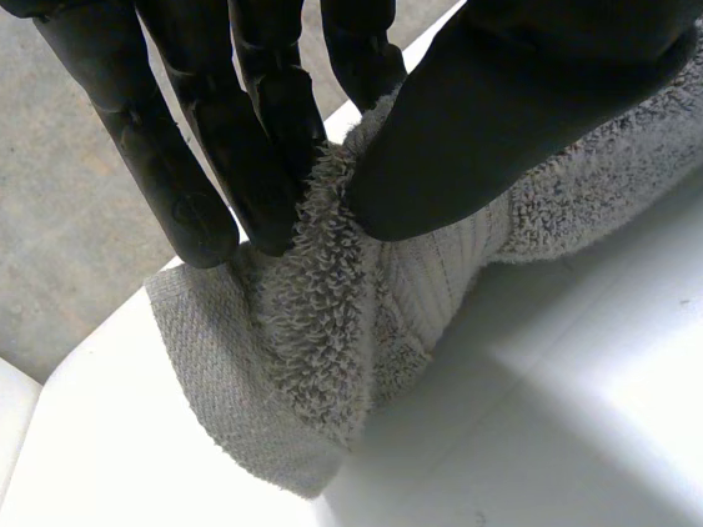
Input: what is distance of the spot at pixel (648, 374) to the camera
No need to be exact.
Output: 16 centimeters, roughly.
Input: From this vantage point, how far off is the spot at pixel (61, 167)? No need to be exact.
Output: Estimated at 57 centimeters.
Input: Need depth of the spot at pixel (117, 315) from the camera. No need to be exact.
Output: Around 62 centimeters.
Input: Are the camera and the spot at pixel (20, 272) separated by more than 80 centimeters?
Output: No
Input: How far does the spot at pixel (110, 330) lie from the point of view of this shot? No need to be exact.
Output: 60 centimeters.
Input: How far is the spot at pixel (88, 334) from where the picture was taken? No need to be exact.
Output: Roughly 64 centimeters from the viewpoint.
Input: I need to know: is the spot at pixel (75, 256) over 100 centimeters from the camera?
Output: No
